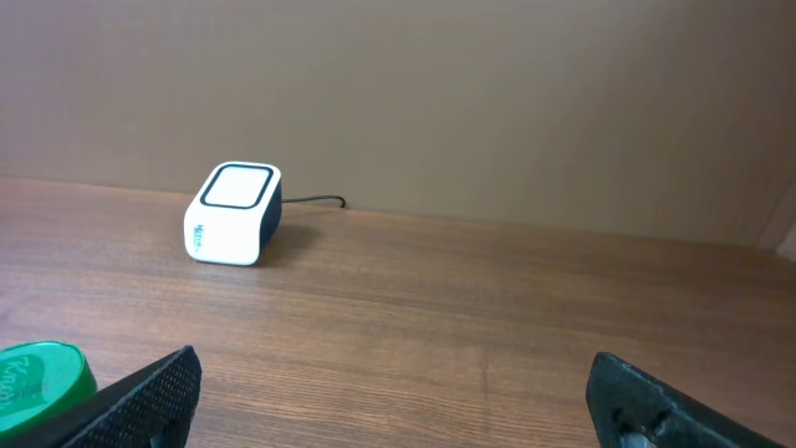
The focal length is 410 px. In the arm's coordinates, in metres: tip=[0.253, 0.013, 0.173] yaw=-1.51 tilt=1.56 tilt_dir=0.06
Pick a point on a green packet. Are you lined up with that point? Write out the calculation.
Green packet: at (47, 383)
Where the gripper would land, going straight down: below the picture
Error right in the picture ≈ -0.172 m
Error up in the picture ≈ 0.079 m
Picture right, in the arm's axes = (cos(yaw), sin(yaw)) = (cos(-1.51), sin(-1.51)) = (0.061, -0.998)
Picture up, in the arm's axes = (-sin(yaw), cos(yaw)) = (0.998, 0.061)
Move = error right × picture right + error up × picture up = -0.172 × (0.061, -0.998) + 0.079 × (0.998, 0.061) = (0.068, 0.176) m
Target = tip + move = (0.253, 0.013) + (0.068, 0.176) = (0.321, 0.189) m
Length of the move = √(0.068² + 0.176²) = 0.189 m
Lined up (within 0.02 m)? 0.189 ≥ 0.02, so no
